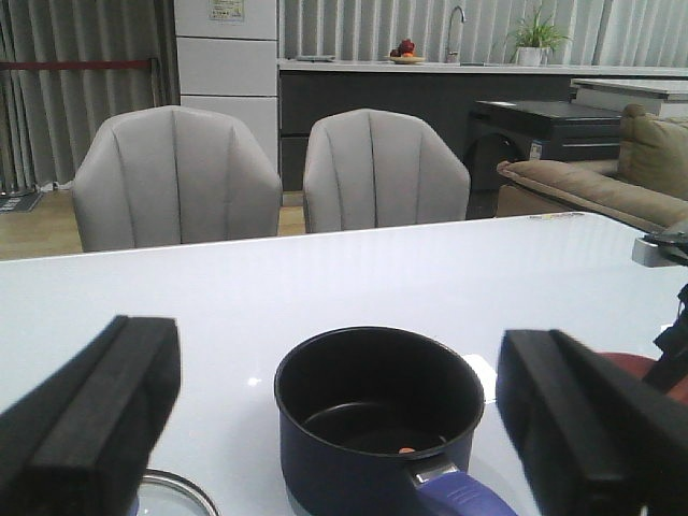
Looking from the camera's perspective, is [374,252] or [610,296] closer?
[610,296]

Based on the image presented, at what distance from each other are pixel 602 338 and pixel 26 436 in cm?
72.5

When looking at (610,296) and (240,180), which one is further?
(240,180)

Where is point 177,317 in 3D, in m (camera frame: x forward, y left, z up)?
(0.687, 0.217, -0.109)

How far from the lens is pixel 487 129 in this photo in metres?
2.388

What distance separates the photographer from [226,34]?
295.9 centimetres

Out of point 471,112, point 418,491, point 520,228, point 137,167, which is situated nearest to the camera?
point 418,491

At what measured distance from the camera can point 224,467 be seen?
17.85 inches

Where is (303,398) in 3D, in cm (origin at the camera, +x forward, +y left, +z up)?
(49.3, 3.8, -15.3)

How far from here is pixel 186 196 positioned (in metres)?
1.353

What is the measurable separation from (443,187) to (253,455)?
1098 millimetres

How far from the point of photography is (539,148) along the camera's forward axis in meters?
2.071

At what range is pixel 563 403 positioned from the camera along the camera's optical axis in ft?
0.281

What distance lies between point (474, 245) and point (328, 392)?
54.0cm

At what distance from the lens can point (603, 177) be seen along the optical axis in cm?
169.8

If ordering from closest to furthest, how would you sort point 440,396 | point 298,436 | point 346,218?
point 298,436, point 440,396, point 346,218

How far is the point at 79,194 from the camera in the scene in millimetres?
1170

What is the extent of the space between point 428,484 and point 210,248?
645 mm

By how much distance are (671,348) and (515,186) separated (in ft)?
5.010

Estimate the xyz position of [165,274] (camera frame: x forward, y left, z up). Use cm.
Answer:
(80.5, 27.4, -6.2)

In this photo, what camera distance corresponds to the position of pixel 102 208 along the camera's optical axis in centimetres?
120.2

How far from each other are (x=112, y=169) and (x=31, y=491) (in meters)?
1.279

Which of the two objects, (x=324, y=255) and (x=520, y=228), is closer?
(x=324, y=255)
